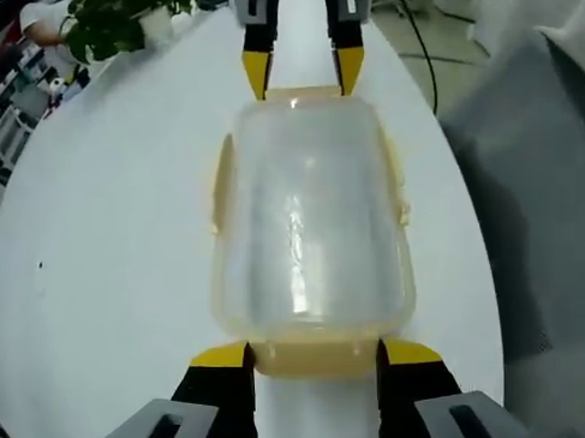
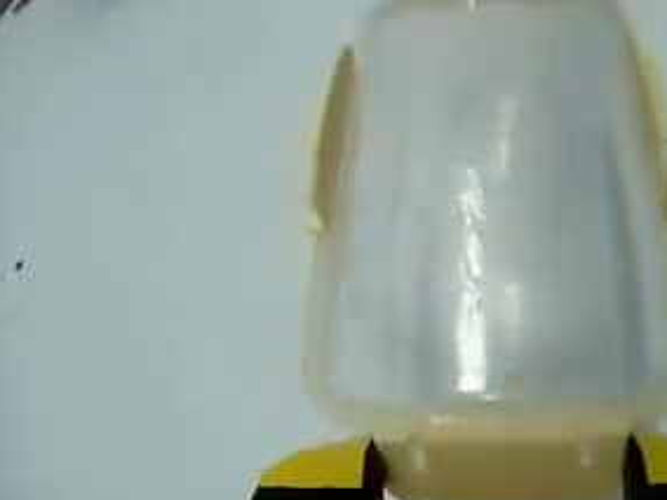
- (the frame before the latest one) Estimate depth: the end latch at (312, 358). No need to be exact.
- 109 millimeters.
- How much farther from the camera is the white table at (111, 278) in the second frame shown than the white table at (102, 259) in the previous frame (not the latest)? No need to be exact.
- 119 millimeters.
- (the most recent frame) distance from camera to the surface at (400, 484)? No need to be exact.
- 119 millimeters.
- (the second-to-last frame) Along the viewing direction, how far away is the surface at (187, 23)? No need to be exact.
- 550 millimeters.
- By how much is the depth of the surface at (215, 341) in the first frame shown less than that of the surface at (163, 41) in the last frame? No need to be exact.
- 280 millimeters.
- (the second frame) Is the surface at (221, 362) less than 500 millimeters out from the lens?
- Yes.
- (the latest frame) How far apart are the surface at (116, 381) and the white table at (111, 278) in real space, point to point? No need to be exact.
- 78 millimeters.
